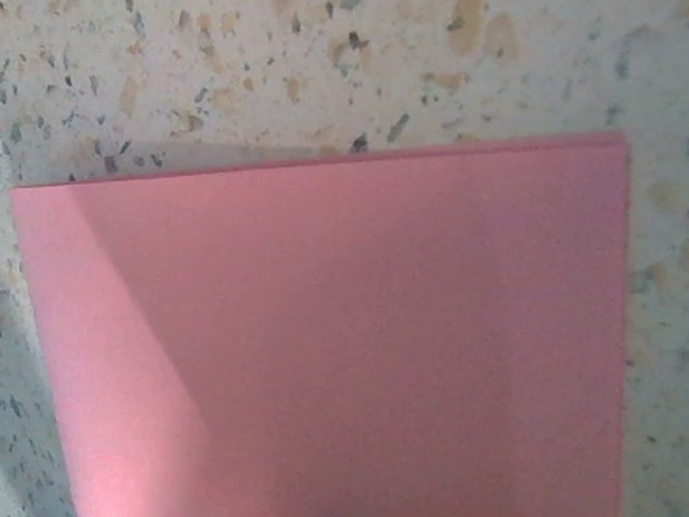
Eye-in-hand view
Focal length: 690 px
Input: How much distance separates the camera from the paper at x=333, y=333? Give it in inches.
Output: 3.2 in
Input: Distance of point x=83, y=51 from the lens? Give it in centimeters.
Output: 10.6 cm
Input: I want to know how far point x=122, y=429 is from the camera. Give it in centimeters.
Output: 11.3 cm
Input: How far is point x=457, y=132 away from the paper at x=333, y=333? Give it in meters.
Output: 0.027 m
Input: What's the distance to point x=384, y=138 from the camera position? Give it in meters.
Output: 0.075 m
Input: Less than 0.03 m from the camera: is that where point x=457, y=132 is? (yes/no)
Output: no
